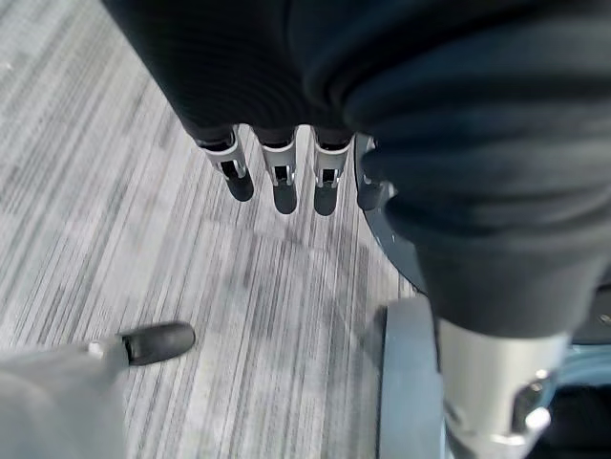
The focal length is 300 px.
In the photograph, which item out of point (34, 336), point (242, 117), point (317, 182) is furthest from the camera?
point (34, 336)

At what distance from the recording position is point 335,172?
157 mm

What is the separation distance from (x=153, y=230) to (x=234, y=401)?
342 millimetres

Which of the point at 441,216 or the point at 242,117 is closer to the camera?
the point at 441,216

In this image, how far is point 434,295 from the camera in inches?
3.07

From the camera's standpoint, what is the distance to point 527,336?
6.8 centimetres

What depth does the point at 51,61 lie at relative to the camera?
0.544 meters

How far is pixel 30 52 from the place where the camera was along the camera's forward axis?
0.533 meters

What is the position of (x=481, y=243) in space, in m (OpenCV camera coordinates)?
(0.034, -0.001, 0.060)

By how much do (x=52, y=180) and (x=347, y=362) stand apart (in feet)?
2.118

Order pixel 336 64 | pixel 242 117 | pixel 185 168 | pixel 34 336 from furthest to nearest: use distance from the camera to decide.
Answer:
pixel 185 168, pixel 34 336, pixel 242 117, pixel 336 64

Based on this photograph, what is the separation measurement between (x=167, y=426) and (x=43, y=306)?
273mm

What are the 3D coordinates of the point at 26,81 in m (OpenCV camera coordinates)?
(-0.505, -0.290, 0.520)

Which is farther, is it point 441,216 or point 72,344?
point 72,344

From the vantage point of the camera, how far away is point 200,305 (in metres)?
0.553

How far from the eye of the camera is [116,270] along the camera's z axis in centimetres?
51.4

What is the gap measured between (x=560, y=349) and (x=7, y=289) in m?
0.645

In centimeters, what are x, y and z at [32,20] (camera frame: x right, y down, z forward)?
(-52.4, -42.3, 54.7)

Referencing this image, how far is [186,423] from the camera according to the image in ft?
1.661

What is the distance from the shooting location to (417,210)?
6.7cm

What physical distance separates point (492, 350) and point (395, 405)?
565 millimetres

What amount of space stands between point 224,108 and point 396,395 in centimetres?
59.9

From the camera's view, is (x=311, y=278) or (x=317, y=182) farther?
(x=311, y=278)
